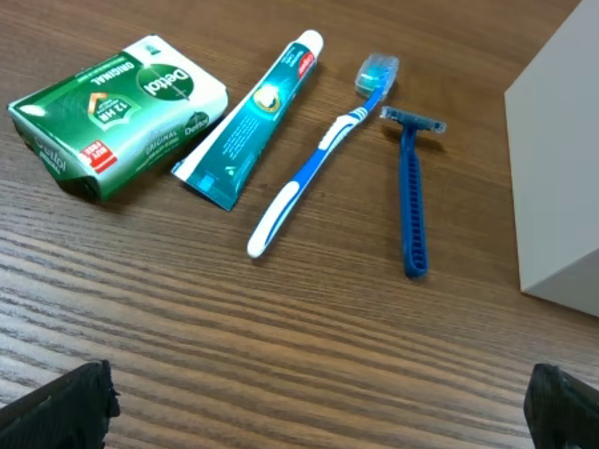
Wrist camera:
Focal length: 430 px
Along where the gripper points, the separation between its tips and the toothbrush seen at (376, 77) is 24.1 centimeters.
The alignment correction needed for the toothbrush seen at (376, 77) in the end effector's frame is 3.7 centimeters to the right and 3.6 centimeters up.
